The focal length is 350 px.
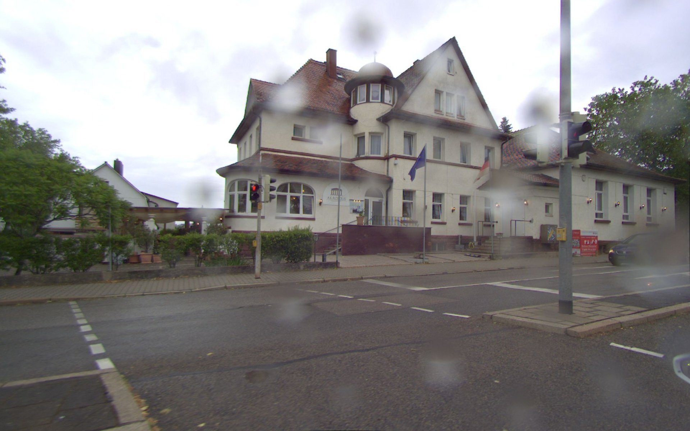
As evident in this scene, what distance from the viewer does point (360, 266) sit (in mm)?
13814

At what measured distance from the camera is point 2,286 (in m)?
9.20

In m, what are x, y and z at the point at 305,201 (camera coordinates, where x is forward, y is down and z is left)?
(20.02, -0.91, 2.39)

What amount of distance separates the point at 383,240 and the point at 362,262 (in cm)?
447

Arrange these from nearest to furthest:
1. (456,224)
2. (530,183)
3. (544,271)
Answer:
1. (544,271)
2. (530,183)
3. (456,224)

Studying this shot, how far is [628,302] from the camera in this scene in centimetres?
607

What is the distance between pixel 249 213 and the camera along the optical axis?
18.2m

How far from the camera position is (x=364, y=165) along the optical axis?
72.6 feet

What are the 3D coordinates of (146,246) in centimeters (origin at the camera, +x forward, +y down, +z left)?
(1628, 126, 926)

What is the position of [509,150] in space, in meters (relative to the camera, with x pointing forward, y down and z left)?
(27.84, -5.10, -12.73)

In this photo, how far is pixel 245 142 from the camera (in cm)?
2457

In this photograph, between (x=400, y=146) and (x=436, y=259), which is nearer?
(x=436, y=259)

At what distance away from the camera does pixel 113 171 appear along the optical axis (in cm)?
3506

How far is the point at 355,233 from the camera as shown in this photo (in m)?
18.4

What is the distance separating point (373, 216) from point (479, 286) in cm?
1270

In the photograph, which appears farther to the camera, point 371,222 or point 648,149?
point 648,149

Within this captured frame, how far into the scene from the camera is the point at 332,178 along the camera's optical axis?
20.2 metres

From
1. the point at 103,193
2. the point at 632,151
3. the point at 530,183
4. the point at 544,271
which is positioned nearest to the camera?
the point at 103,193

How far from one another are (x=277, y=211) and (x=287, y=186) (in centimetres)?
143

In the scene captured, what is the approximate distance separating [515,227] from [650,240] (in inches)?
249

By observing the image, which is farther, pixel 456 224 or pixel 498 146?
pixel 498 146

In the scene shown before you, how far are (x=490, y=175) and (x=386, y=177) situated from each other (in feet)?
20.7

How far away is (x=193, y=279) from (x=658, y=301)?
11.0 m
